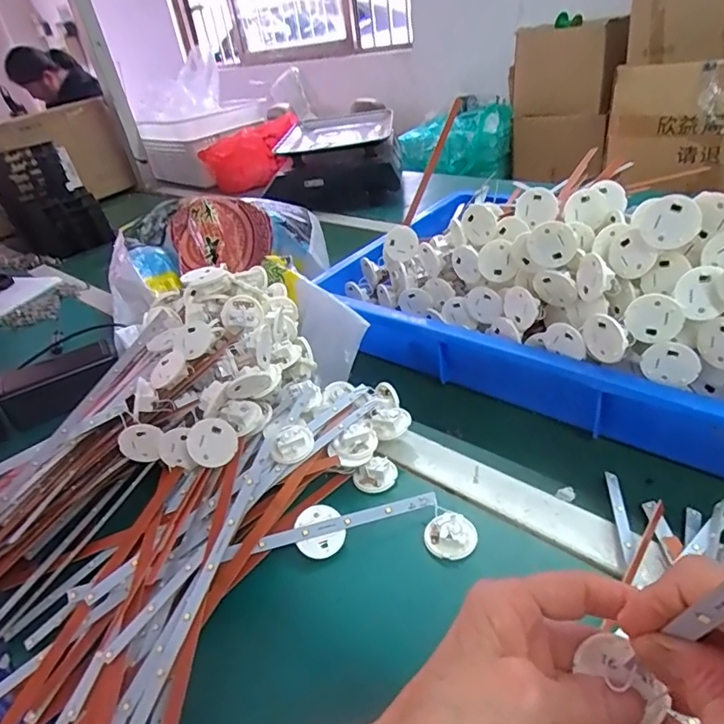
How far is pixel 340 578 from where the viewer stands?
39.6 cm

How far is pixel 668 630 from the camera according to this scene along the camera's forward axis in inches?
7.45

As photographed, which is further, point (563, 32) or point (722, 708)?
point (563, 32)

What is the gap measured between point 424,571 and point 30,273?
3.413 feet

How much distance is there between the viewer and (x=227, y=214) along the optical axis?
2.394 feet

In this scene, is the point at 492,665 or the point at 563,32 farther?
the point at 563,32

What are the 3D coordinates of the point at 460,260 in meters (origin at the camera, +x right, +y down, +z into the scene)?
(0.100, -0.102, 0.530)

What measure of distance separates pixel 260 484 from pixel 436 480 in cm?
15.0

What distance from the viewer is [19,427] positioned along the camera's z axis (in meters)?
0.600

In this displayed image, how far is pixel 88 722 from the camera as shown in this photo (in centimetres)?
31.6

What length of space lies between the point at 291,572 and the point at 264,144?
1.239 m

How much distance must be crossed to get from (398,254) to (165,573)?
0.400 meters

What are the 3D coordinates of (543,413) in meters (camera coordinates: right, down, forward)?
(0.173, 0.049, 0.500)

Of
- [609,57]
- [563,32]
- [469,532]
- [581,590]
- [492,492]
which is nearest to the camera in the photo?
[581,590]

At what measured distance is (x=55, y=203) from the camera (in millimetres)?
1148

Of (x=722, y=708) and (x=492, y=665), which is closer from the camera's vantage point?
(x=722, y=708)

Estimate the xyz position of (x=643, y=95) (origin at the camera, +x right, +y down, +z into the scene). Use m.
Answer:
(0.949, -0.899, 1.764)

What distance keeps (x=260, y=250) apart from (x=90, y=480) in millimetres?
394

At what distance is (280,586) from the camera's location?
38.8 cm

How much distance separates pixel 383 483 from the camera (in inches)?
17.68

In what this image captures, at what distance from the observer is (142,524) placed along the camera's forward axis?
0.411 m

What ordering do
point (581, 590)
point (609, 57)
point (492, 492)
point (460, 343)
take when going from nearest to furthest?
point (581, 590)
point (492, 492)
point (460, 343)
point (609, 57)

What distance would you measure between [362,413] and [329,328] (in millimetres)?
132
